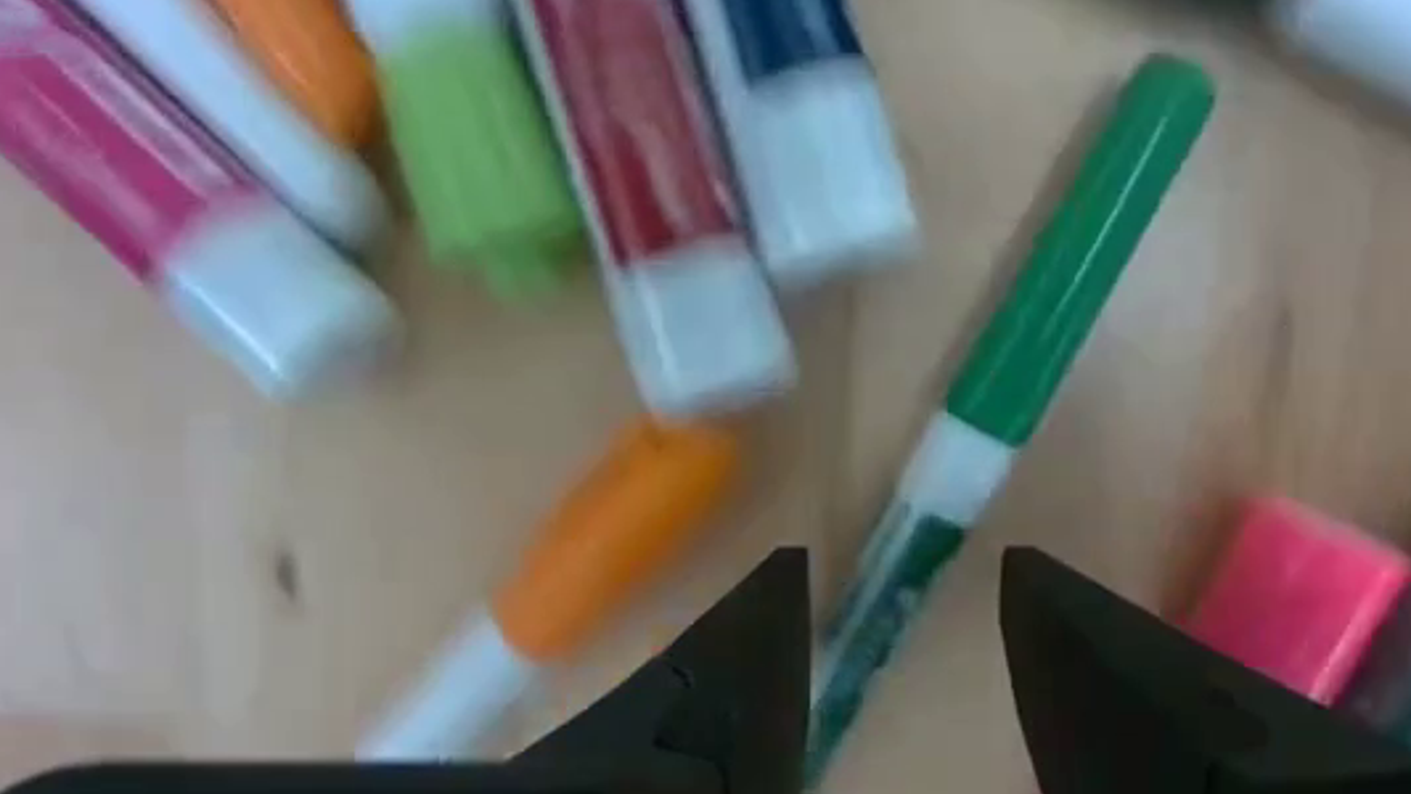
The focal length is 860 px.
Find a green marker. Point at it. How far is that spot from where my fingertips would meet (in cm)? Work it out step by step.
Where the fingertips would meet: at (903, 575), depth: about 10.9 cm
Green marker: at (1025, 377), depth: about 10.2 cm
Ahead = object depth - fingertip depth = 10.2 - 10.9 = -0.7 cm
Right of the fingertips: about 1.4 cm
Down from the fingertips: about -2.5 cm
Total distance = sqrt(ahead^2 + right^2 + down^2) = sqrt((-0.7)^2 + 1.4^2 + (-2.5)^2) = 2.9 cm
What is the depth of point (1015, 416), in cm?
10.3
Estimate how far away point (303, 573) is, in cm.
11.8
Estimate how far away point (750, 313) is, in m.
0.096
